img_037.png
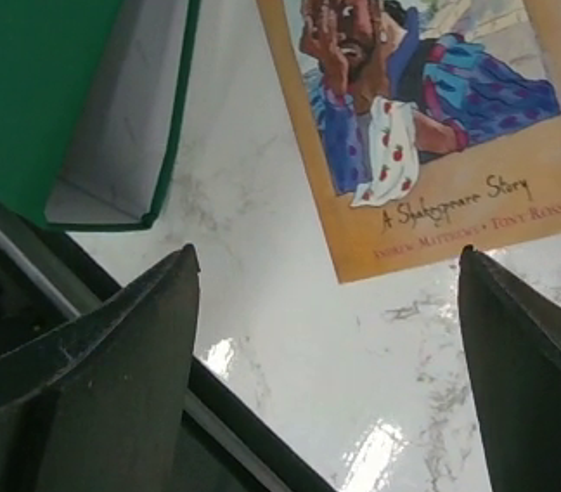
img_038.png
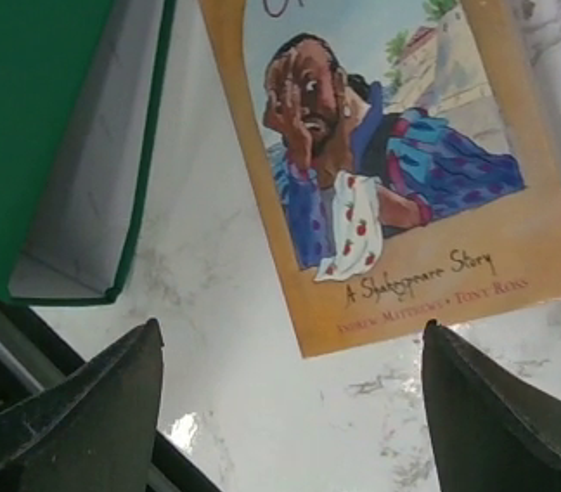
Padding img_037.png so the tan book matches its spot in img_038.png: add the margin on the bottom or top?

top

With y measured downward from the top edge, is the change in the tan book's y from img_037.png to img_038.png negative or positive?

positive

